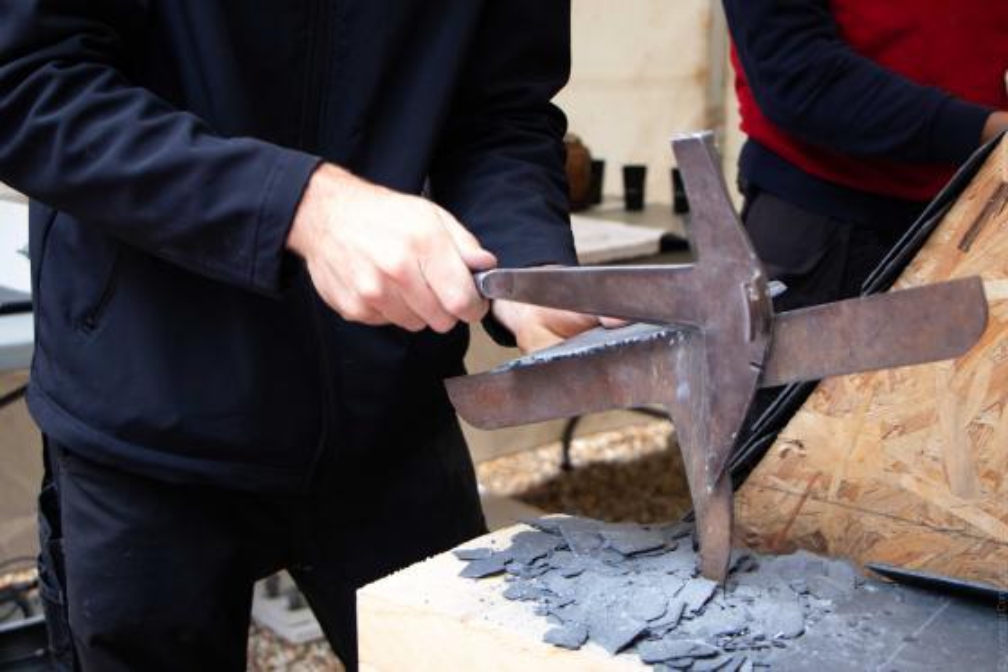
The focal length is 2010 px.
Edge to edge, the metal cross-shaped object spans 1.2 ft.
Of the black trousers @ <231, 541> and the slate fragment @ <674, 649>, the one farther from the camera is the black trousers.
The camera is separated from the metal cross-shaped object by 4.4 ft.
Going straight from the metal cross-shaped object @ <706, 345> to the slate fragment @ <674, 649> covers 0.7 ft.
